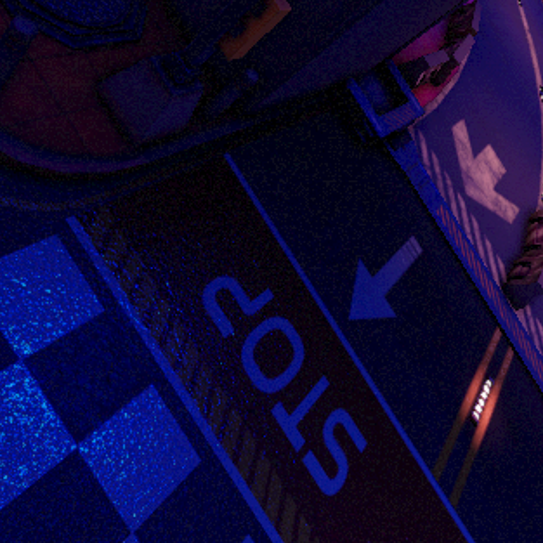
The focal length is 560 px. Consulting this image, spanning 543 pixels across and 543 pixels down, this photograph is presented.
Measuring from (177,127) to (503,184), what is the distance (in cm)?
1083

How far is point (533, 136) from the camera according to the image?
721 inches

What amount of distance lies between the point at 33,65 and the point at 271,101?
3.25 m

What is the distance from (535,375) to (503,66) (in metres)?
13.0

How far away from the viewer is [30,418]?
5.25 m

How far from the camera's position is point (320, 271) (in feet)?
27.4

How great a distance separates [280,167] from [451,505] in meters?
5.63

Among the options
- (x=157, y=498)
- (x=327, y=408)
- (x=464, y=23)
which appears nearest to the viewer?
(x=157, y=498)

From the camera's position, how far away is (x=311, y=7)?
6659 millimetres

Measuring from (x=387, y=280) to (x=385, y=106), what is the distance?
4116 millimetres

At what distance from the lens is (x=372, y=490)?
753cm

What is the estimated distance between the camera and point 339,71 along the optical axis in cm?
889

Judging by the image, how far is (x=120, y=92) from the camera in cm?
647

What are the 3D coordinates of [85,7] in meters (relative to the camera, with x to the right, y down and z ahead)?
(-2.27, -3.28, 6.76)

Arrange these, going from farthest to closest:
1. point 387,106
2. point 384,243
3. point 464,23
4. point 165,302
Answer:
point 464,23
point 387,106
point 384,243
point 165,302

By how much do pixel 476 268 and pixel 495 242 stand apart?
5.85 feet

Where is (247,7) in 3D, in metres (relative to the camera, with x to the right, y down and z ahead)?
(-0.24, -2.68, 5.36)

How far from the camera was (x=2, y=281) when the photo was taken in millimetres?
5456

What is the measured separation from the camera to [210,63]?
7.93 metres

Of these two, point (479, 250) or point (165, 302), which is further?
point (479, 250)

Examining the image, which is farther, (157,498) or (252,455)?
(252,455)

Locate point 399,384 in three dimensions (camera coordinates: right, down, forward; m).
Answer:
(2.00, 1.67, 8.63)

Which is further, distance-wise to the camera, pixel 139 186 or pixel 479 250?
pixel 479 250
